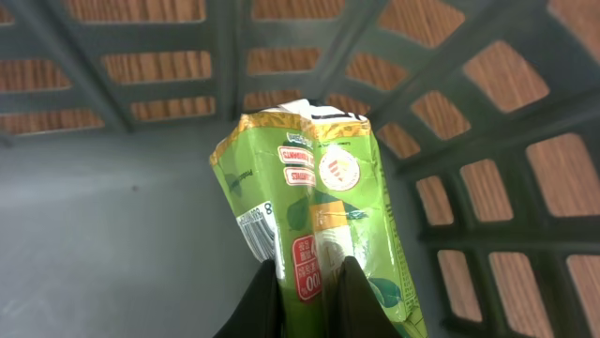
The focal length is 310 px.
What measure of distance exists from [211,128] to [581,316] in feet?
0.45

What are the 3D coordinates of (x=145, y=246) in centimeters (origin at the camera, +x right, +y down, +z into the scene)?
(-6.1, 3.0, 11.9)

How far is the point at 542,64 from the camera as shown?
0.07 meters

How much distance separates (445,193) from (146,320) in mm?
124

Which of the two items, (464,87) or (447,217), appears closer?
(464,87)

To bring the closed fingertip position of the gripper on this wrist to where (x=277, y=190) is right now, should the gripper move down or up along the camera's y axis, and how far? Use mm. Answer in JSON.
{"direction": "up", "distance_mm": 29}

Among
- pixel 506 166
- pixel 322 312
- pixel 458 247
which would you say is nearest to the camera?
pixel 322 312

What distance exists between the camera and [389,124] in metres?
0.13

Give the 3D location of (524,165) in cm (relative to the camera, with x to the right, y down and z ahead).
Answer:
(6.4, -0.1, 8.7)

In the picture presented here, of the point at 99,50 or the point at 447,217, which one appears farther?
the point at 447,217

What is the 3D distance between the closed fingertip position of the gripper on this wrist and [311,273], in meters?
0.02

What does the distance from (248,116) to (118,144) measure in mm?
72

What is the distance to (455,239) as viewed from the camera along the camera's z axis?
11.5 cm

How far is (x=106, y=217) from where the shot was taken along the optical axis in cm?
11.7

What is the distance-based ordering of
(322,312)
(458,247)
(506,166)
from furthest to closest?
(458,247) > (506,166) > (322,312)

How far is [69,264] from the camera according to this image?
112mm

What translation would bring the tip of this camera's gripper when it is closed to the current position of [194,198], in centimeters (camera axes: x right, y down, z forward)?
(-4.3, -2.2, 3.1)

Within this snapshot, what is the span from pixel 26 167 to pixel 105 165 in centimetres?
2.6

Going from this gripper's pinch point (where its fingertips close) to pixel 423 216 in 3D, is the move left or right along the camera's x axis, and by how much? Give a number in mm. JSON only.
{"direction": "right", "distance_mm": 52}

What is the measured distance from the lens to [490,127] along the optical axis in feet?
0.30

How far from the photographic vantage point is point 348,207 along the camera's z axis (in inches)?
3.48

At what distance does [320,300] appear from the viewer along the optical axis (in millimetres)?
71

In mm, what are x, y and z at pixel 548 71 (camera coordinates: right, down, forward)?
(61, -24, 74)

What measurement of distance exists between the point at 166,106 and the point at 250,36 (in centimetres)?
5.1

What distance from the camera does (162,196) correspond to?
0.404 ft

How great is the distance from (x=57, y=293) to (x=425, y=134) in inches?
5.84

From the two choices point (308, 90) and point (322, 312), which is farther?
point (308, 90)
